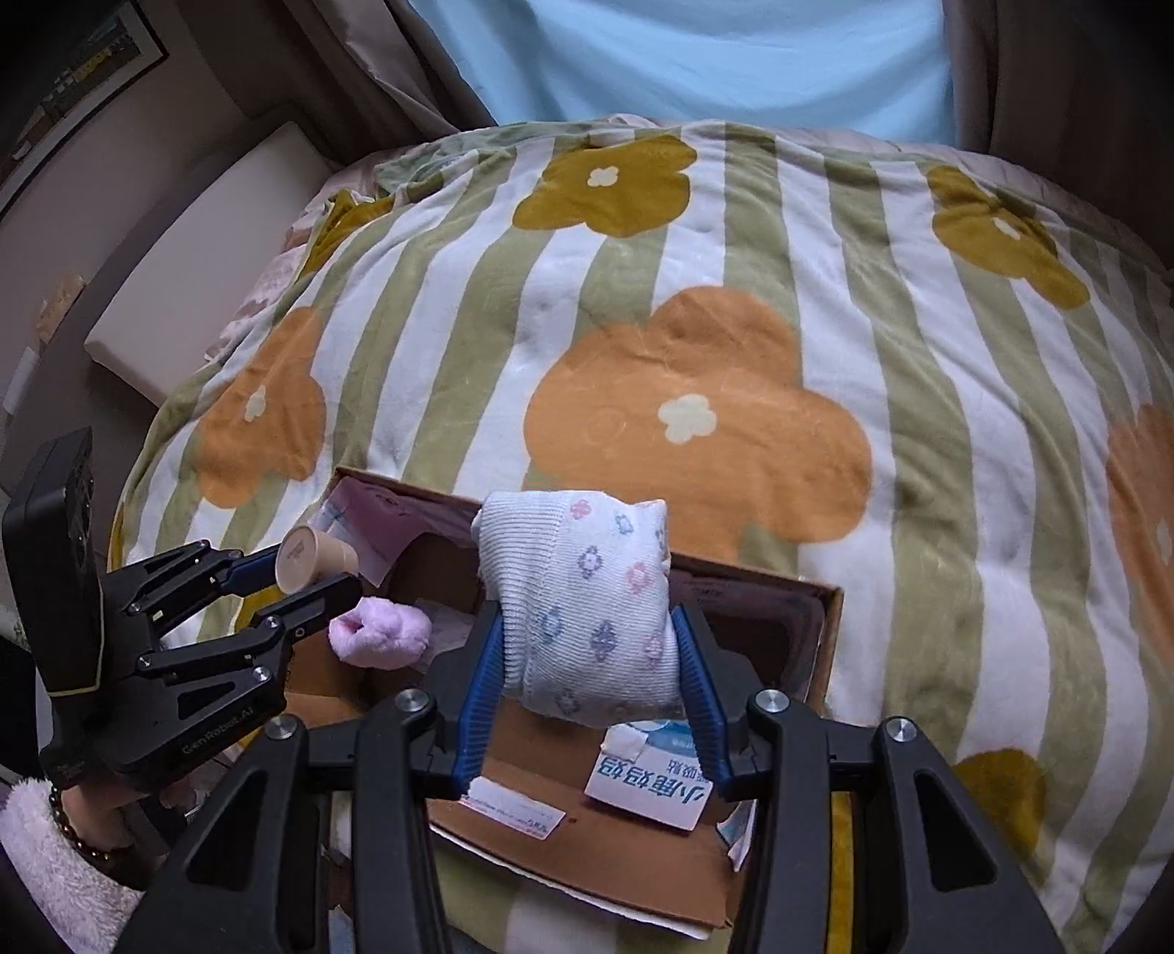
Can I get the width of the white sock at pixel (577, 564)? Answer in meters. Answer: 0.043 meters.
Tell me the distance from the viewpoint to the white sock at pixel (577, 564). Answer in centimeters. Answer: 11.4 centimeters.
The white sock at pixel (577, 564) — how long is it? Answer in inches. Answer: 2.6 inches.
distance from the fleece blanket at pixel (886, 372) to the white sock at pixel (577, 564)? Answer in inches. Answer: 12.5 inches.
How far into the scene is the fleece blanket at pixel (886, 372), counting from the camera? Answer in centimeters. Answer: 28.8 centimeters.
